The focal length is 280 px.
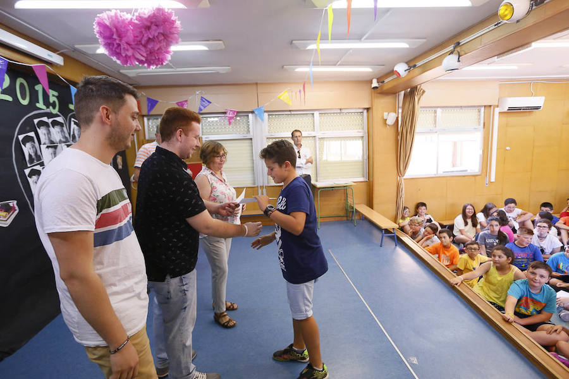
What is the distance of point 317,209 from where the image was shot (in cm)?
603

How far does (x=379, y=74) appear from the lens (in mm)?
5363

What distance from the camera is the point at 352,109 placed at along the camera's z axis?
5.98m

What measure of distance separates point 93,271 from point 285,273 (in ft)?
3.61

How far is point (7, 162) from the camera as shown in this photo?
251 cm

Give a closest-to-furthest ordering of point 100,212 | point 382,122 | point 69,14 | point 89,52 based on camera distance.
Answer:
point 100,212
point 69,14
point 89,52
point 382,122

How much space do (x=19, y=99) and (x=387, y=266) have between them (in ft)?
14.9

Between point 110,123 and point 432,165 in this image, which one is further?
point 432,165

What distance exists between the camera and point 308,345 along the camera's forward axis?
1782 mm

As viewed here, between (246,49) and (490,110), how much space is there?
224 inches

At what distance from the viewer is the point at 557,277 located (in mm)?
3342

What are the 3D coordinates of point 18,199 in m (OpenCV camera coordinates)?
(-2.48, 0.10, 2.57)

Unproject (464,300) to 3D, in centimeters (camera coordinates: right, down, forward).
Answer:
(185, 114, 282)

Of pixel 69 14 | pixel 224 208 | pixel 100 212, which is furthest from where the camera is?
pixel 69 14

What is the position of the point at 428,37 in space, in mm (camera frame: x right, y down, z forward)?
(1819, -1914, 3469)

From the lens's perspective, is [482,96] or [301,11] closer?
[301,11]

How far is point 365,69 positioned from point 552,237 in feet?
12.5

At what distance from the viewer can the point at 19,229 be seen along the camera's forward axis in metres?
2.56

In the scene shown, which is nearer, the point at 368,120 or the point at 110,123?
the point at 110,123

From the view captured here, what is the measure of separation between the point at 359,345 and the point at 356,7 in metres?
3.00

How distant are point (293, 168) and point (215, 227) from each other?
616 mm

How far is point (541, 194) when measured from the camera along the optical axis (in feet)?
20.9

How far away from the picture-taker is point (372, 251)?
13.8ft
